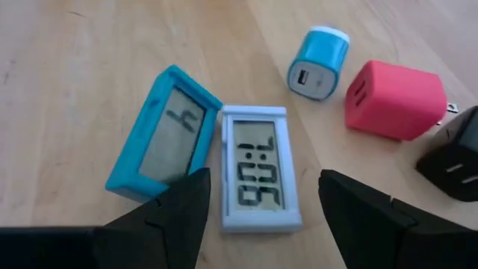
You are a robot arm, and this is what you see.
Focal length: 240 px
The arm's lateral step to align the jaws with the pink-red plug at pixel (394,100) is 6.9 cm right.
In the plane perpendicular to the gripper's axis, the tool must move to align with the black plug at pixel (452,152) by 9.5 cm right and 0.6 cm up.
Centering the claw on the teal clock at pixel (165,134) means moving it 4.5 cm left and 1.7 cm up.
The lateral correction needed for the blue-and-white plug at pixel (318,63) is to the right.
